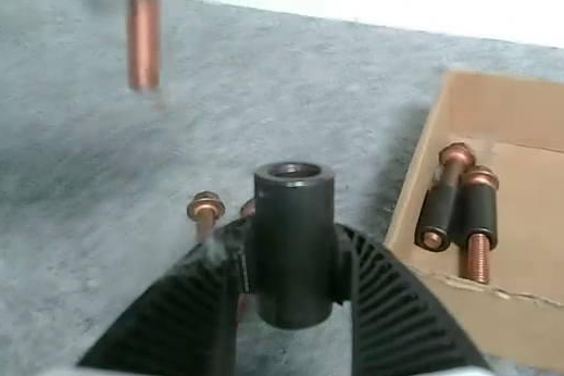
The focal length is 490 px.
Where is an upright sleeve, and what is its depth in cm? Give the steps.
Location: (291, 225)
Edges: (286, 161), (295, 328)
Size in pixels = √((295 - 286)² + (328 - 161)²) = 167 px
True size ≈ 3.9 cm
Depth = focal length × true size / size in pixels = 490 × 3.9 / 167 = 11.4 cm
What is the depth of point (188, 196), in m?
0.29
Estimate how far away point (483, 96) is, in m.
0.30
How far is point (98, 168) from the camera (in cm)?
30.7
